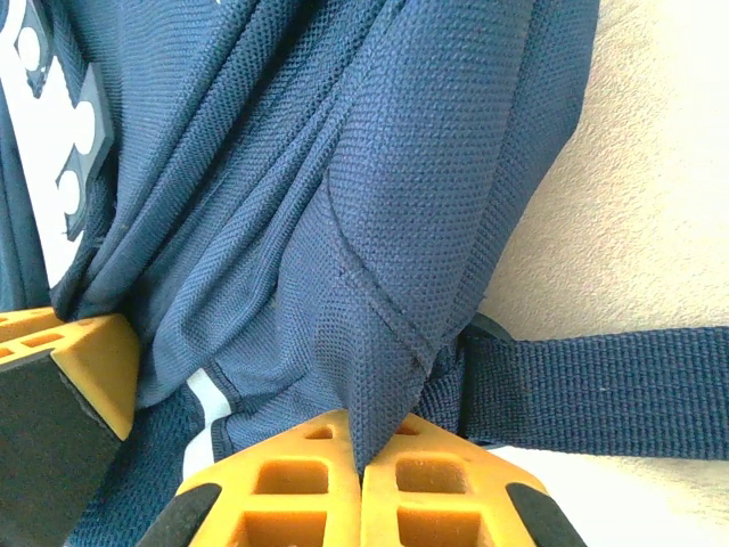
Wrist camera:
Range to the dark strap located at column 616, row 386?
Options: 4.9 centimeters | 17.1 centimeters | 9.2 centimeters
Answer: 9.2 centimeters
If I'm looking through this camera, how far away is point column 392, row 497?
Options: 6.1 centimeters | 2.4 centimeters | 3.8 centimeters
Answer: 6.1 centimeters
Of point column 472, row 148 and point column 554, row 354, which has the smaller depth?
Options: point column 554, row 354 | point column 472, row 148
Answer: point column 472, row 148
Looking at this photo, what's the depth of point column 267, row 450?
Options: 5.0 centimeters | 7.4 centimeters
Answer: 7.4 centimeters
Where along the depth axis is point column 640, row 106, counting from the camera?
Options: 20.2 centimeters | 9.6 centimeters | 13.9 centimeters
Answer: 9.6 centimeters
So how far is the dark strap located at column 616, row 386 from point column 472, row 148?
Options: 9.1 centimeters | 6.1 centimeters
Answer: 6.1 centimeters
